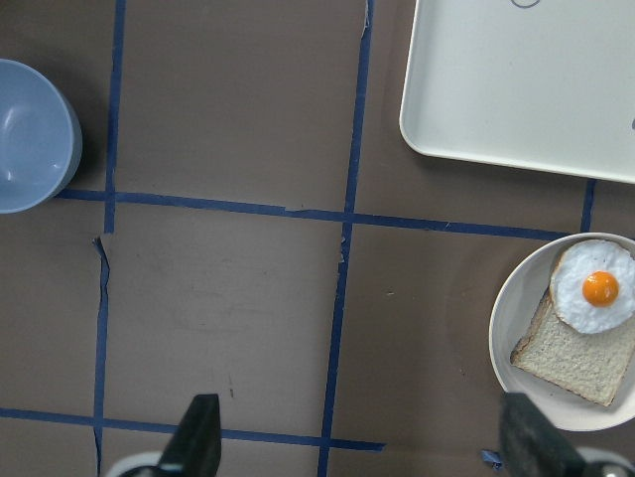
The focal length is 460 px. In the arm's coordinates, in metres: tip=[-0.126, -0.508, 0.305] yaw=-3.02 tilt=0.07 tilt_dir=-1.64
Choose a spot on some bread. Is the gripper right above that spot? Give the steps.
Bread: pixel (587, 365)
Spot straight below the gripper: (331, 283)
Offset right in the picture ~ 0.256 m
Offset up in the picture ~ -0.086 m
Picture right, in the arm's axes = (cos(yaw), sin(yaw)) = (cos(-3.02), sin(-3.02)) = (-0.993, -0.121)
Picture up, in the arm's axes = (-sin(yaw), cos(yaw)) = (0.121, -0.993)
Move = offset right * picture right + offset up * picture up = 0.256 * (-0.993, -0.121) + (-0.086) * (0.121, -0.993) = (-0.265, 0.054) m
Goal = tip + move = (-0.126, -0.508) + (-0.265, 0.054) = (-0.391, -0.454) m
Distance to move = sqrt((-0.265)**2 + 0.054**2) = 0.270 m
Lined up (within 0.02 m)? 0.270 >= 0.02, so no
